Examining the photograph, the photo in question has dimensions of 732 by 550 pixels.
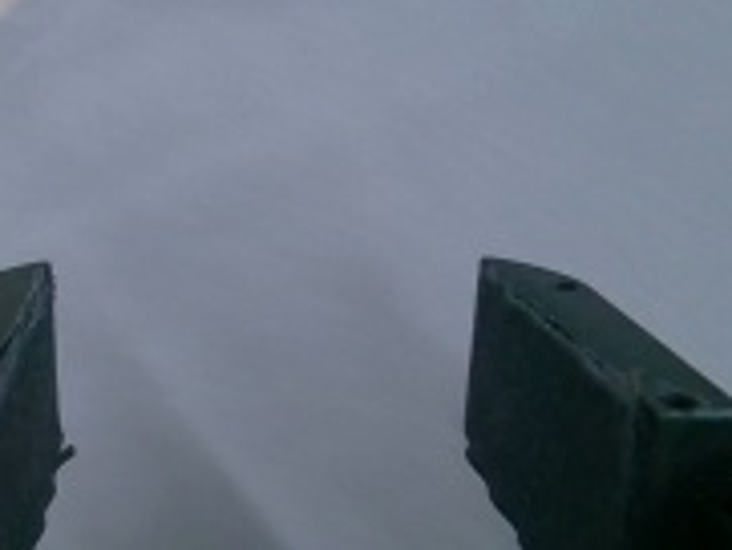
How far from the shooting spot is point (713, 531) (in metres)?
0.08

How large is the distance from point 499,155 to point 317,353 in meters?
0.06

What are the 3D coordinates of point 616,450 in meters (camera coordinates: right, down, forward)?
(0.020, 0.014, 0.077)

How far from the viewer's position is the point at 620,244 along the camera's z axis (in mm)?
182

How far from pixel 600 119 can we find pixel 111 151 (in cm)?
10.2

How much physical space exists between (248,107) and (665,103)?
3.51 inches

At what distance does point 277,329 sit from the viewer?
158mm

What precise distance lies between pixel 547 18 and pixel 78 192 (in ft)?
0.37

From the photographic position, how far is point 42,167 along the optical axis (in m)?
0.16

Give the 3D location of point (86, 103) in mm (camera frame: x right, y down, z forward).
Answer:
(-57, -35, 171)

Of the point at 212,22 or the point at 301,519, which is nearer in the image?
the point at 301,519

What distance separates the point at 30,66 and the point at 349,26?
0.07 meters

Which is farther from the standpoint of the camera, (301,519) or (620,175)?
(620,175)

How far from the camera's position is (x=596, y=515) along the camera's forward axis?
8.0 centimetres

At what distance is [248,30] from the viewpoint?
0.19m

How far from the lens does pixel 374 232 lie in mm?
171

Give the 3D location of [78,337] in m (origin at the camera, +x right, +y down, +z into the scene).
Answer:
(-0.051, 0.011, 0.149)

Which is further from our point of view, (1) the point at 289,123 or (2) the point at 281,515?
(1) the point at 289,123

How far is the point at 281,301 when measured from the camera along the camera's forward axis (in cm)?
16.1

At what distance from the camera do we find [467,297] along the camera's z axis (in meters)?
0.17

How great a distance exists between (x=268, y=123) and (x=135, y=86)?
2.9 cm
